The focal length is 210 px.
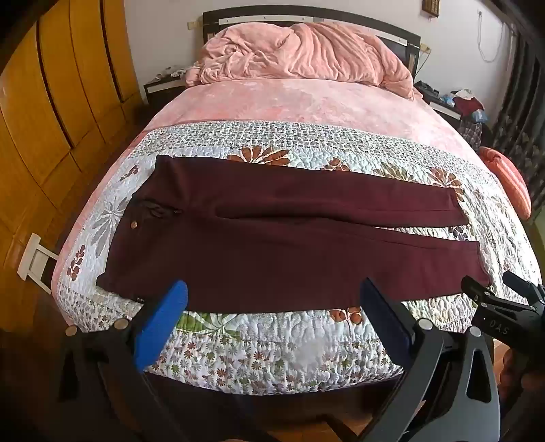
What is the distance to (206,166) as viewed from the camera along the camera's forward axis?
460 mm

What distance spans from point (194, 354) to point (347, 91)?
127.1 cm

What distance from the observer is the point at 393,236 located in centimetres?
37.8

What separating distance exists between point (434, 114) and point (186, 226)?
1.523 m

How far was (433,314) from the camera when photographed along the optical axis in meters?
0.278

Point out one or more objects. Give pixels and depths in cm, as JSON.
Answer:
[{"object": "quilt", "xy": [273, 340], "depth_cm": 27.4}, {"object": "flat maroon pants", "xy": [273, 238], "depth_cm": 36.9}]

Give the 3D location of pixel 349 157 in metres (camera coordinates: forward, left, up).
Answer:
(0.528, -0.206, 0.180)

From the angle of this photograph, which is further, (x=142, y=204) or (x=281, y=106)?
(x=281, y=106)

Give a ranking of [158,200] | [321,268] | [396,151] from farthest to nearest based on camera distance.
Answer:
[396,151] > [158,200] > [321,268]

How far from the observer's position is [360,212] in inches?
15.88

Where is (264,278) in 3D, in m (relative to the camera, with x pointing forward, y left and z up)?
(0.328, 0.016, -0.090)

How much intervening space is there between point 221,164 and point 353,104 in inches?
28.74

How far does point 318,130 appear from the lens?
617 millimetres

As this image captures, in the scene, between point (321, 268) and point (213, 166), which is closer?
point (321, 268)

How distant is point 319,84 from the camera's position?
974 mm

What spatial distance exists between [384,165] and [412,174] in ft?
0.320

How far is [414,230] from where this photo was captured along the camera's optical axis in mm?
393

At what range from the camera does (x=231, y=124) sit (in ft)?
2.085
